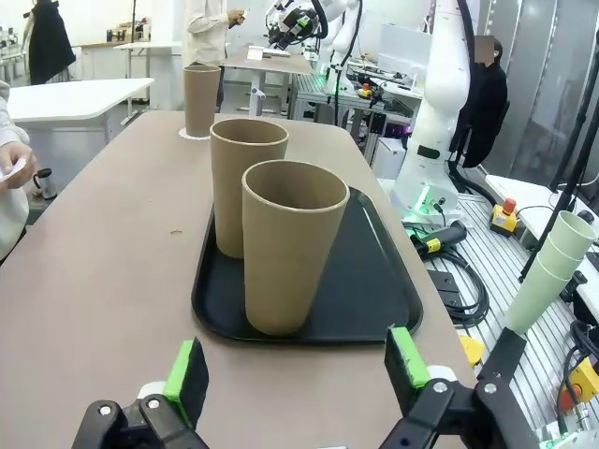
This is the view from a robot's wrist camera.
How far does the spot at pixel (383, 143) lie from the point of view of this shot? Answer in m.
Answer: 2.248
What is the distance between the spot at pixel (383, 143) and the spot at pixel (430, 286), measured point to point? Answer in m.
Answer: 1.974
Who's farther from the camera here, the spot at pixel (314, 198) or the spot at pixel (91, 89)?
Answer: spot at pixel (91, 89)
